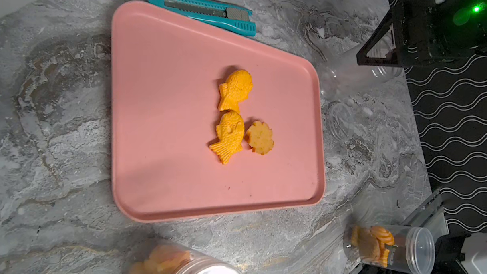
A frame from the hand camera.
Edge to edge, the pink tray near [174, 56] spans 8.6 inches.
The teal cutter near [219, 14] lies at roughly 13.7 inches from the camera.
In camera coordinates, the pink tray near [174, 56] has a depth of 12.2 inches.
